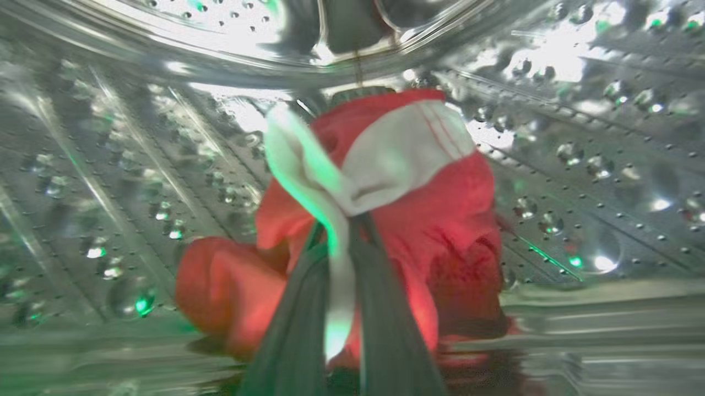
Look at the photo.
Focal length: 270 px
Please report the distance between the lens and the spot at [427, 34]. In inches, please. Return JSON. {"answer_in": 10.8}
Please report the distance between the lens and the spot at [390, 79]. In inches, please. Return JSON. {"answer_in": 11.5}
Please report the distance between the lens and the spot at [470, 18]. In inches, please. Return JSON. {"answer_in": 10.0}
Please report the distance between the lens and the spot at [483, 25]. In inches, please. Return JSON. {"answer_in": 10.0}
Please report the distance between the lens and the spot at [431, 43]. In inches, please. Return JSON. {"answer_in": 11.0}
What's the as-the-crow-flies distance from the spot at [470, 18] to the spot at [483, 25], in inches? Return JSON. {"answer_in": 0.6}
